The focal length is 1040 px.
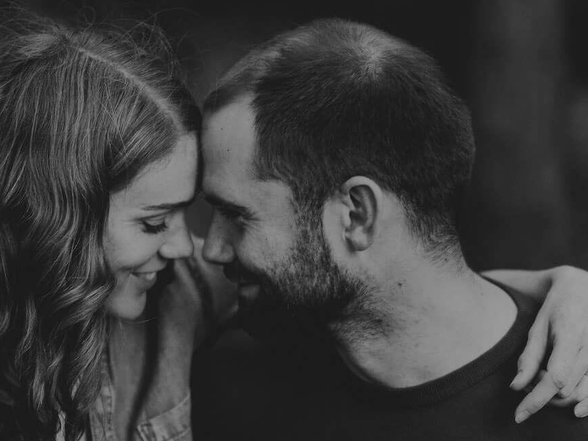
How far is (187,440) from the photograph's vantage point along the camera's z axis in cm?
284

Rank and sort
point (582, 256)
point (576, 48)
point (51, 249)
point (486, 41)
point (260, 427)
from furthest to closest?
point (576, 48) > point (582, 256) > point (486, 41) > point (260, 427) > point (51, 249)

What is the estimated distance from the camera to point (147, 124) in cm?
246

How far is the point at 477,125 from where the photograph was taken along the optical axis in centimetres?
588

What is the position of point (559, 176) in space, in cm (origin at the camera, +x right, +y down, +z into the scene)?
(149, -25, 603)

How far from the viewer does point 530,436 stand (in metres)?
2.41

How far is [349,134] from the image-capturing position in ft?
8.24

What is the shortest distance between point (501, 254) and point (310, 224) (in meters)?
3.66

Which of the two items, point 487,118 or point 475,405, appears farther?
point 487,118

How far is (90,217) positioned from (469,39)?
3859mm

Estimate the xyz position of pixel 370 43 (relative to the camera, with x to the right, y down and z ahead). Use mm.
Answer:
(185, -435, 2587)

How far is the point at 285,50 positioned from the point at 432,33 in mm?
10622

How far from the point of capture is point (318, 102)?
2513 mm

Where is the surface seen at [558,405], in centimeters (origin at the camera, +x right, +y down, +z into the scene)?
(59, 42, 239)

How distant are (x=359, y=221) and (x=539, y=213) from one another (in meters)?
3.64

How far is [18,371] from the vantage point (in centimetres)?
237

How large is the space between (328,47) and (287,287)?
60 cm

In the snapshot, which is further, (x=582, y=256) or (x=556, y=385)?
(x=582, y=256)

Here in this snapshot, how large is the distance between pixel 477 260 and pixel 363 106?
151 inches

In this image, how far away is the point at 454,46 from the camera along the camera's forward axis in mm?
8795

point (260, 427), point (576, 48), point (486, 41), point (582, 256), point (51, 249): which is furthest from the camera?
point (576, 48)

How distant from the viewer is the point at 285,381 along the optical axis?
2.83 meters
